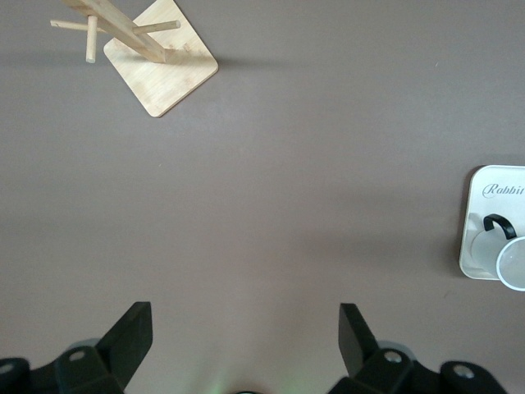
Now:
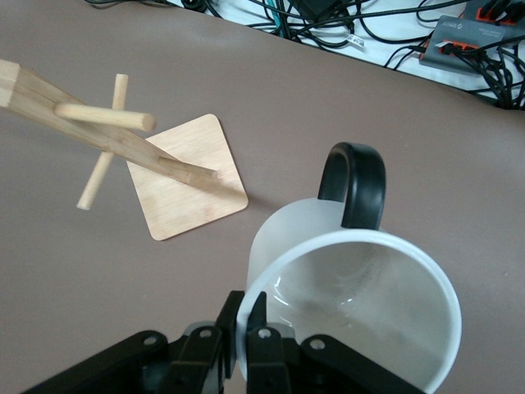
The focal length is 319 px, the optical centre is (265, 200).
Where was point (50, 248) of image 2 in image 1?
[75, 149]
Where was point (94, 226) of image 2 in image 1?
[102, 122]
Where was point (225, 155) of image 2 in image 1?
[187, 29]
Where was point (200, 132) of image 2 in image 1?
[161, 15]
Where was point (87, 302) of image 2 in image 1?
[118, 182]
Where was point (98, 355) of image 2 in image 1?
on the gripper
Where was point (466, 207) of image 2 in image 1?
[396, 17]
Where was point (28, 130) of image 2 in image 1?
[16, 57]
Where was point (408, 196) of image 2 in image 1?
[346, 21]
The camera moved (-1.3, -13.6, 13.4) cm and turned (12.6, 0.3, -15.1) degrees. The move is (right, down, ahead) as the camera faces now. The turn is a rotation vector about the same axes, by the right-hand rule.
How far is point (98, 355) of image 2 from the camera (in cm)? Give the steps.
Match in image 1: it moves with the camera, so can't triangulate
Depth by eye ≈ 10.2 cm
